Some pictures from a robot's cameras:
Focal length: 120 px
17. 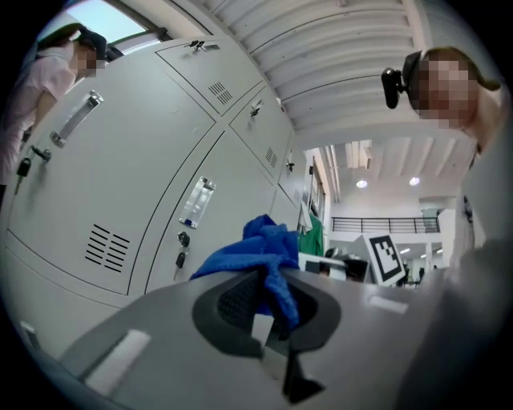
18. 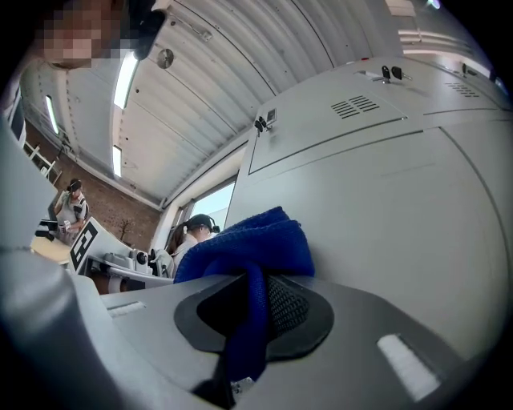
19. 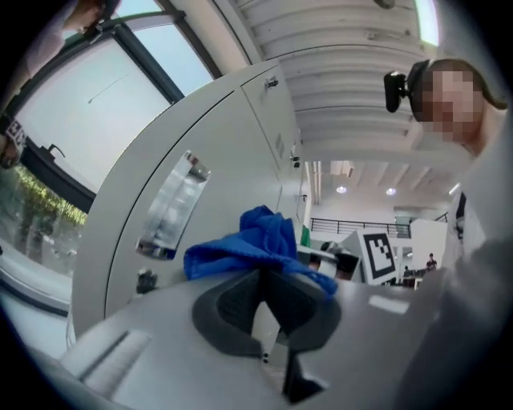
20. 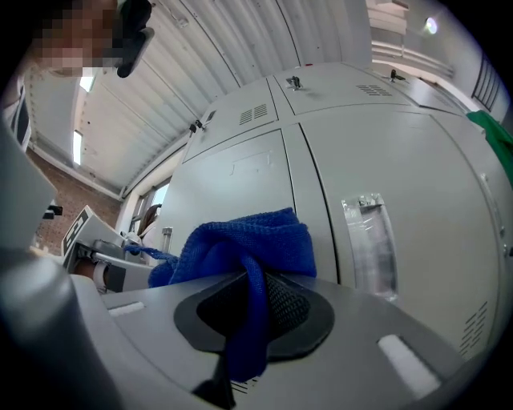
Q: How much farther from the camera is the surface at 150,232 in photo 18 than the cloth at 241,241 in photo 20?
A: 3190 millimetres
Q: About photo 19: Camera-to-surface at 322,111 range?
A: About 1220 millimetres
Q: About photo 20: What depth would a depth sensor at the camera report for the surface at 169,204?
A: About 234 millimetres
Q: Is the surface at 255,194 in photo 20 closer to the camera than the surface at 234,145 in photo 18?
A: Yes
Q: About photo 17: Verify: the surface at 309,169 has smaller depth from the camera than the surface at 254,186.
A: No
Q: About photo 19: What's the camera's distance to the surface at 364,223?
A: About 4816 millimetres
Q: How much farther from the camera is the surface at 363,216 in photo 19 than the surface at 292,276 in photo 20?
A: 4708 millimetres
